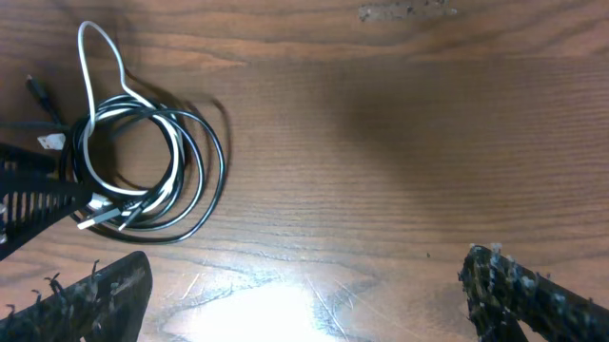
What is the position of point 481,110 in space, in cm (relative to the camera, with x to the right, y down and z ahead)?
(14.4, -4.7, 24.6)

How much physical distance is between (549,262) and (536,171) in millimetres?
70

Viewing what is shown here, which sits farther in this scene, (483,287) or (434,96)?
(434,96)

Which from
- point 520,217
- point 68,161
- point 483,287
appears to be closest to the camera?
point 483,287

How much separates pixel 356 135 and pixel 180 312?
0.677ft

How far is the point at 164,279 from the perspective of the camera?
0.26 metres

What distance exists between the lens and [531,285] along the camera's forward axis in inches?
2.73

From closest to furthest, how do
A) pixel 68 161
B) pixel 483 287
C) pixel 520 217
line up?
pixel 483 287
pixel 520 217
pixel 68 161

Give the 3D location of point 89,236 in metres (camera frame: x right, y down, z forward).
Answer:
(-0.185, 0.058, 0.268)

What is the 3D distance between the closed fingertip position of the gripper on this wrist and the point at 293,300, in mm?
167

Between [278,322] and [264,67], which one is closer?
[278,322]

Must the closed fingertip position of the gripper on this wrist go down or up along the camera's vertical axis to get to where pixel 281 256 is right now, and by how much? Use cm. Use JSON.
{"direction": "down", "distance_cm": 3.6}

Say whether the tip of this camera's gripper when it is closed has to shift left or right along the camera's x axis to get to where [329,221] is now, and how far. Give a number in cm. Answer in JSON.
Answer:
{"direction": "right", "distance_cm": 2.3}

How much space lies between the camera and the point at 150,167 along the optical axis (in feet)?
0.88

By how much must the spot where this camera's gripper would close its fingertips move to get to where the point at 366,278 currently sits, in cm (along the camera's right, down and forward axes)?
(5.1, 5.1, 14.8)

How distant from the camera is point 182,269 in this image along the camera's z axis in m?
0.26

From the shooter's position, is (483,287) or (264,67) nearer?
(483,287)

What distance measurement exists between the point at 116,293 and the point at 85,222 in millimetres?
217

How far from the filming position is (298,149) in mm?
257

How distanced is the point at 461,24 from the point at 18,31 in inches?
15.92

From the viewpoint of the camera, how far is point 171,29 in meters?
0.28

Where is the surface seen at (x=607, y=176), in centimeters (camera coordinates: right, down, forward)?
(23.2, 0.5, 23.3)

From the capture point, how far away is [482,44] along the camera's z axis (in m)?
0.25

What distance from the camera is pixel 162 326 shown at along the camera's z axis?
0.835 ft

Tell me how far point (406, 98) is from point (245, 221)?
0.17 metres

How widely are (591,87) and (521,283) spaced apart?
0.854 ft

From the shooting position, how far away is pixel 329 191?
25.2 centimetres
